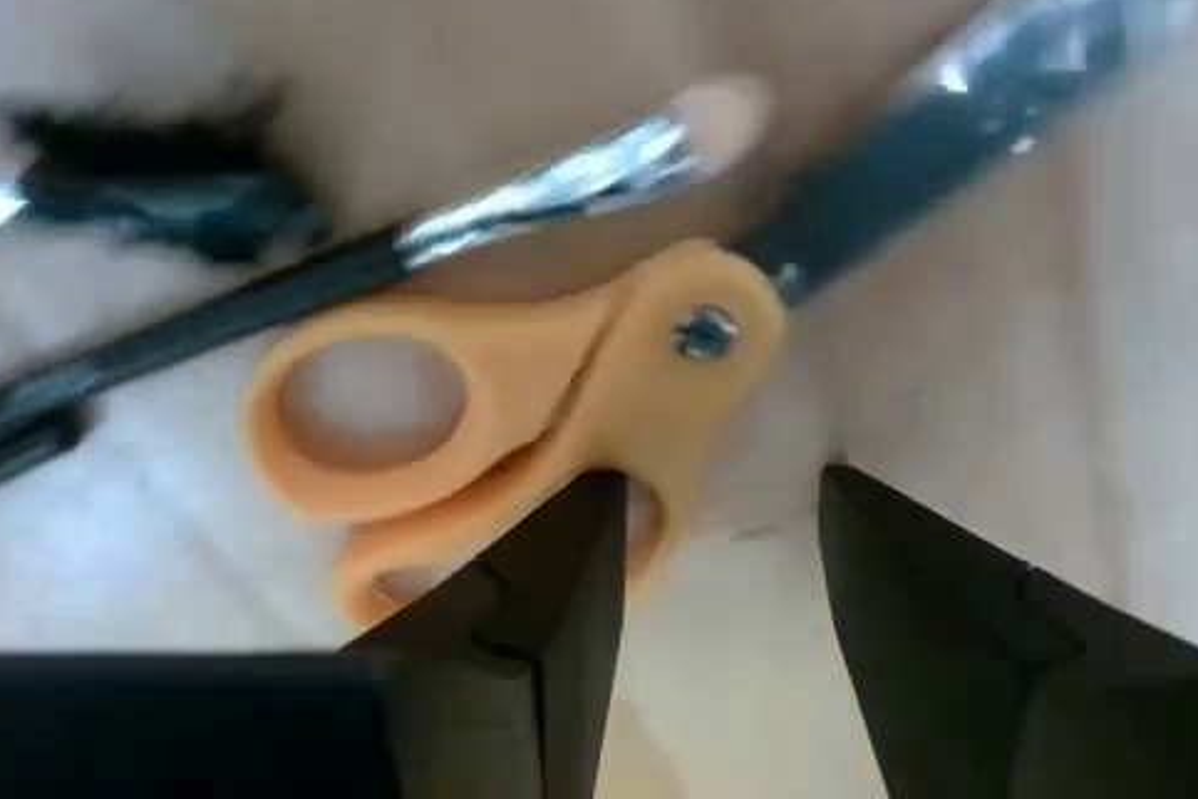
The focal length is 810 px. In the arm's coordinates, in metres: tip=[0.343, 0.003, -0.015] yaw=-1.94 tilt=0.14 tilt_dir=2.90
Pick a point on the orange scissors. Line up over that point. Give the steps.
Orange scissors: at (608, 373)
Spot straight below the gripper: (729, 495)
Error right in the picture ≈ -0.015 m
Error up in the picture ≈ 0.023 m
Picture right, in the arm's axes = (cos(yaw), sin(yaw)) = (cos(-1.94), sin(-1.94)) = (-0.361, -0.933)
Picture up, in the arm's axes = (-sin(yaw), cos(yaw)) = (0.933, -0.361)
Move = error right × picture right + error up × picture up = -0.015 × (-0.361, -0.933) + 0.023 × (0.933, -0.361) = (0.027, 0.006) m
Goal = tip + move = (0.343, 0.003) + (0.027, 0.006) = (0.370, 0.009) m
Length of the move = √(0.027² + 0.006²) = 0.028 m
Lined up already (within 0.02 m)? 0.028 ≥ 0.02, so no
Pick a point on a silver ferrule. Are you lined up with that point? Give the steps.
Silver ferrule: at (631, 167)
Spot straight below the gripper: (729, 495)
Error right in the picture ≈ -0.012 m
Error up in the picture ≈ 0.046 m
Picture right, in the arm's axes = (cos(yaw), sin(yaw)) = (cos(-1.94), sin(-1.94)) = (-0.361, -0.933)
Picture up, in the arm's axes = (-sin(yaw), cos(yaw)) = (0.933, -0.361)
Move = error right × picture right + error up × picture up = -0.012 × (-0.361, -0.933) + 0.046 × (0.933, -0.361) = (0.047, -0.005) m
Goal = tip + move = (0.343, 0.003) + (0.047, -0.005) = (0.390, -0.002) m
Length of the move = √(0.047² + (-0.005)²) = 0.047 m
Lined up (within 0.02 m)? 0.047 ≥ 0.02, so no
